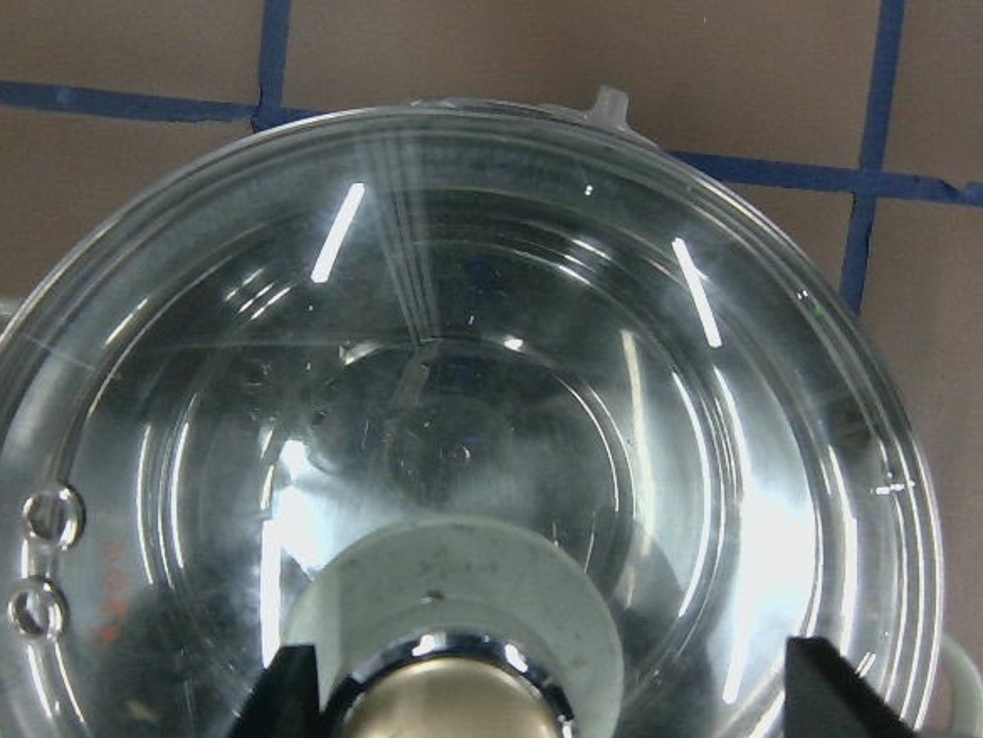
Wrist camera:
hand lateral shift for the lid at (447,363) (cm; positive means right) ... -3
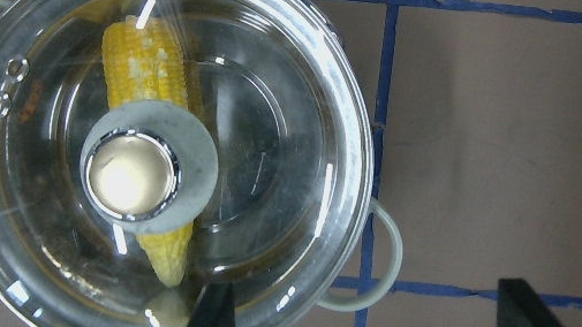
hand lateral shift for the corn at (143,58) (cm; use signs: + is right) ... -13
